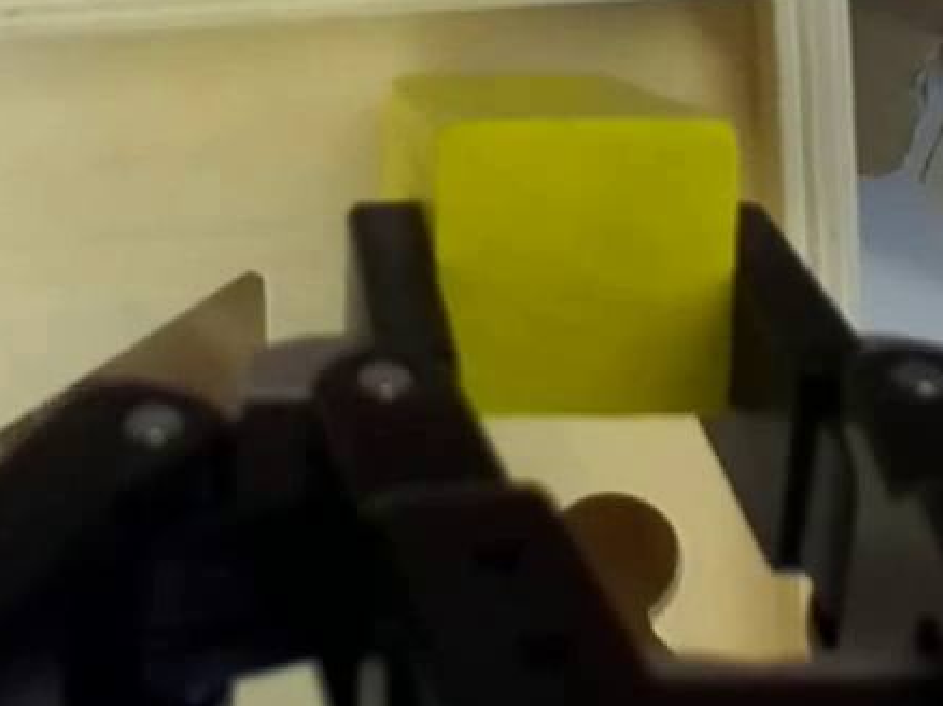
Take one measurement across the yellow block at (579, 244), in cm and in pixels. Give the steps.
Actual span ~ 2.9 cm
Edge pixels: (435, 244), (735, 244)
Span in the image = 735 - 435 = 300 px
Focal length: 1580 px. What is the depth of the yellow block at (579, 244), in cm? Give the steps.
Distance = focal length * actual span / span in the image = 1580 * 2.9 / 300 = 15.3 cm
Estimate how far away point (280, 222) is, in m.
0.213
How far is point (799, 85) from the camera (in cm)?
20.8
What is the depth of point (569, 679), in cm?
8.6
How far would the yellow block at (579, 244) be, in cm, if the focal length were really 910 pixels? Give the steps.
Distance = focal length * actual span / span in the image = 910 * 2.9 / 300 = 8.8 cm
